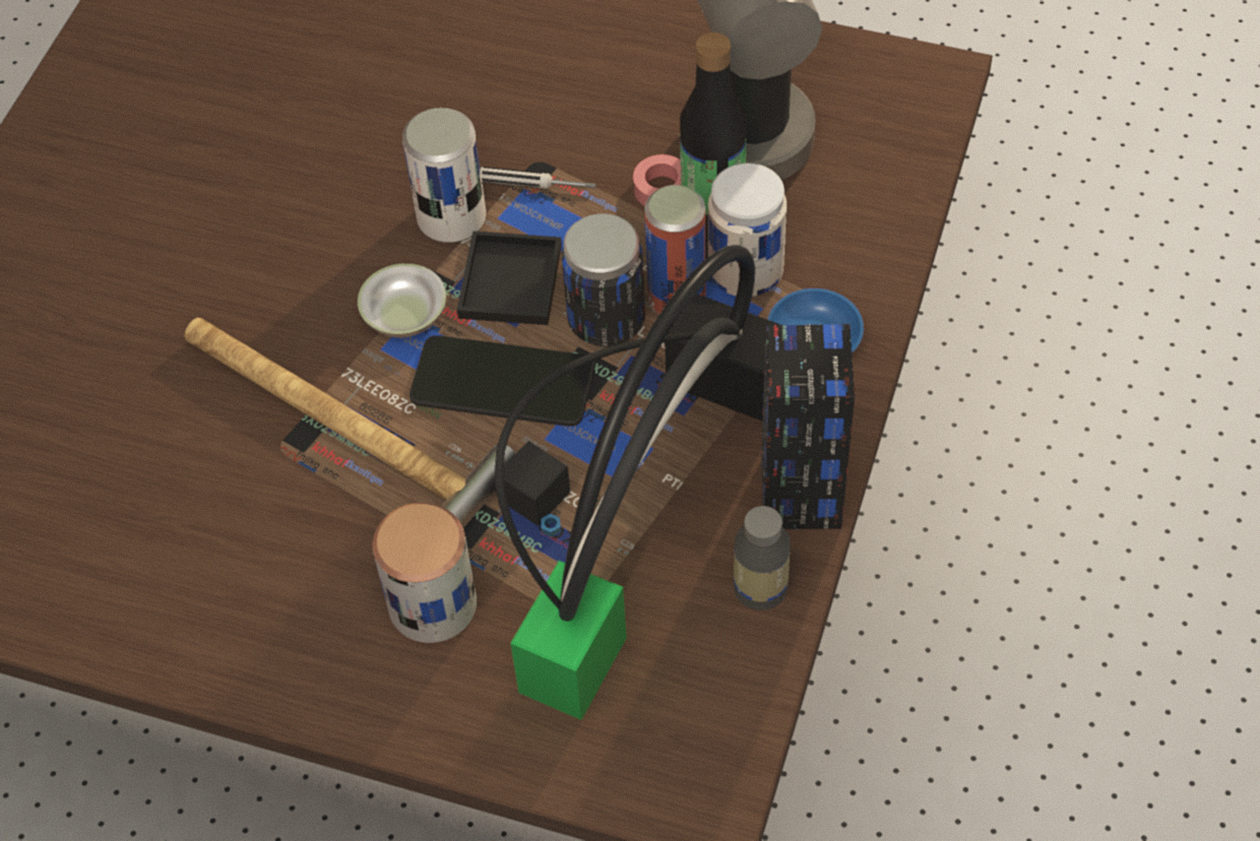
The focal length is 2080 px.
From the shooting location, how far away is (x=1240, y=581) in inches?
97.78

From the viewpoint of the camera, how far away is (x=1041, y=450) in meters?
2.597

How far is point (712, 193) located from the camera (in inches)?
72.85

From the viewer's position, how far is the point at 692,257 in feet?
6.052

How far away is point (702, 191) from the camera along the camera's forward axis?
1.909 m

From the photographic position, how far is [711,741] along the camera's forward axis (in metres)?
1.677

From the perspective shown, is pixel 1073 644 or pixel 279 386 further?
pixel 1073 644

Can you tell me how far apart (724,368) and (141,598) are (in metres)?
0.536

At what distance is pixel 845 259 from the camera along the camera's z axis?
1.950m

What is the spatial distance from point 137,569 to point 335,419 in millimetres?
214

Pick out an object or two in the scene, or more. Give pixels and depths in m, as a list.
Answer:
- can [425, 572]: 1.647 m
- hammer [353, 423]: 1.832 m

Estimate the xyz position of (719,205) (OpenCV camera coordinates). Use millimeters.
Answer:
(79, -190, 1842)

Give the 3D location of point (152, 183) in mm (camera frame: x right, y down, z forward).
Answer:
(-466, -231, 2031)

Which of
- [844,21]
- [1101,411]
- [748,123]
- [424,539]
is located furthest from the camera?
[844,21]

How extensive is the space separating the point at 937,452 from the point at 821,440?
0.957m

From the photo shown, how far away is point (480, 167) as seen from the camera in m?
2.029

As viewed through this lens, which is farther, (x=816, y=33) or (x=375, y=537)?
(x=816, y=33)

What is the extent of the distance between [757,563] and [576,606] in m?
0.173
